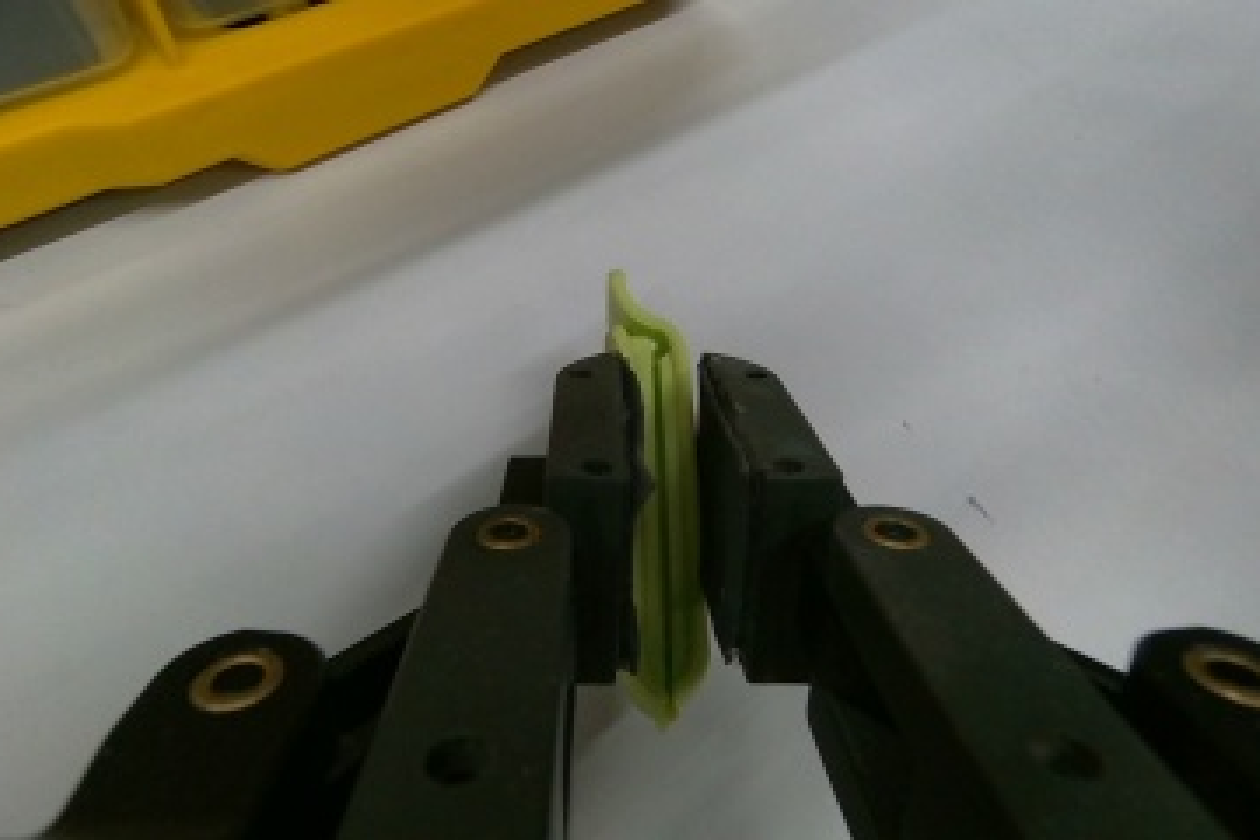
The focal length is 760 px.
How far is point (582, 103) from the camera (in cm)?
18.4
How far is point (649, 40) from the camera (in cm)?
20.0
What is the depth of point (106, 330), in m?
0.140
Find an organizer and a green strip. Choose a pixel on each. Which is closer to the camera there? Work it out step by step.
Organizer: pixel (54, 99), depth ≈ 13.5 cm
Green strip: pixel (645, 337), depth ≈ 9.9 cm
Comparison: 9.9 < 13.5
Answer: green strip
